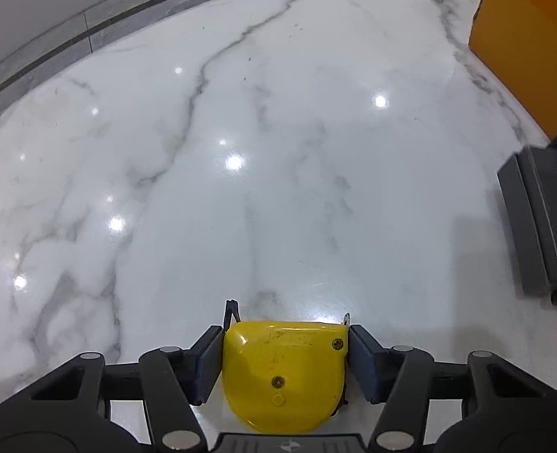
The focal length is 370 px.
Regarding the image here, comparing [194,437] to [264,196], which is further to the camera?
[264,196]

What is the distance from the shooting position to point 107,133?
22.6 cm

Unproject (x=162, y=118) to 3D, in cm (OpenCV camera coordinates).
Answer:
(-7.7, -7.2, 22.7)

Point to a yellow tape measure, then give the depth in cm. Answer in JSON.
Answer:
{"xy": [283, 375], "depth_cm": 12.2}

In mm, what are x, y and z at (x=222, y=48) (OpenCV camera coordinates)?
(-44, -137, 256)

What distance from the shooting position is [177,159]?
21.1 cm

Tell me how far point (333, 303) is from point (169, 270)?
0.277 feet

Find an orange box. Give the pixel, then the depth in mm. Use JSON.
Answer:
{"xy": [527, 33], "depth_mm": 183}

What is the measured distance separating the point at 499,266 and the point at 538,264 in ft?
0.110

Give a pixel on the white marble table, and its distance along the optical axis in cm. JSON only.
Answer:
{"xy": [239, 140], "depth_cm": 21.4}

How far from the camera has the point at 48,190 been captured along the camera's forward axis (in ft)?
0.688

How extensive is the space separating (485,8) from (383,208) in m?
0.190

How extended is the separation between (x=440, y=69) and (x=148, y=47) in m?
0.233

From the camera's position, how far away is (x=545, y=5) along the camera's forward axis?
0.156 m

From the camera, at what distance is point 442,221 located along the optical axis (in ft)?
0.606

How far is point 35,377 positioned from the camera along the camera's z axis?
0.516ft

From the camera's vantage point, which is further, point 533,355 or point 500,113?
point 500,113

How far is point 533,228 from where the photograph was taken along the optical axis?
143mm

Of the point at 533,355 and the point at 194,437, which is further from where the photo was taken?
the point at 533,355

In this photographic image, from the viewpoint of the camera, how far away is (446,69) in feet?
0.780
